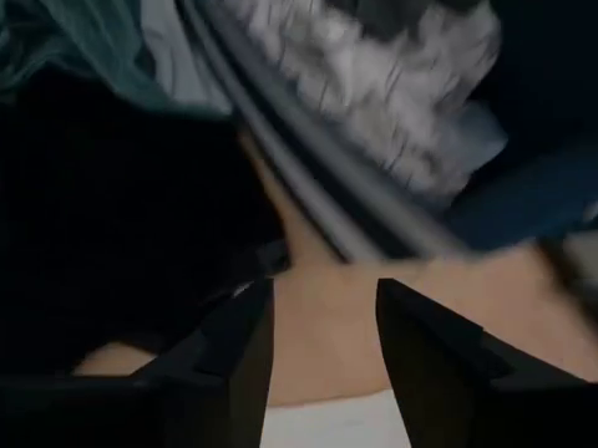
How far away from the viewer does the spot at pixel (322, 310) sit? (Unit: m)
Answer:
0.400 m
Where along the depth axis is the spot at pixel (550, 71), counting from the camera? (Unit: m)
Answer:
0.338 m
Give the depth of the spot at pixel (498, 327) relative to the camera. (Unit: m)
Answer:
0.430 m
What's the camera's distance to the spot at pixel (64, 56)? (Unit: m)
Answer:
0.339 m
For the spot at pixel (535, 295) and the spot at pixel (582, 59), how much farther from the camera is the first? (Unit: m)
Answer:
0.137 m
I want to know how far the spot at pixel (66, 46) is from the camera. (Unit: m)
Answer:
0.341 m
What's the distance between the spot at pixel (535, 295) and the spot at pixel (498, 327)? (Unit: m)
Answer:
0.058 m
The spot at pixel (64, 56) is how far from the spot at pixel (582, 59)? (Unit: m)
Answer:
0.416 m
